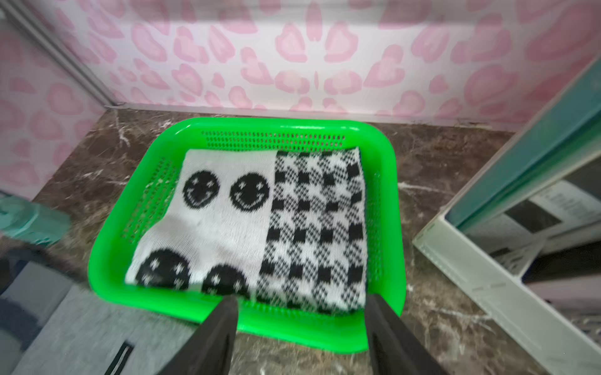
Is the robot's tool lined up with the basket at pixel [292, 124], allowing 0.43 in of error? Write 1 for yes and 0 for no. 0
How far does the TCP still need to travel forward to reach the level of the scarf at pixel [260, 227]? Still 18.2 cm.
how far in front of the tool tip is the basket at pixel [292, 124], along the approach Around 27.1 cm to go.
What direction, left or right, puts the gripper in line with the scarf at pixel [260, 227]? Left, judging by the image.
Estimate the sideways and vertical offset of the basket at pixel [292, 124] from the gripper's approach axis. Shift 1.1 cm to the left and 2.4 cm up.
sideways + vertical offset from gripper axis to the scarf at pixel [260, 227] To line the gripper up with the scarf at pixel [260, 227] in its own frame, it should move 5.6 cm to the left and 9.2 cm down.
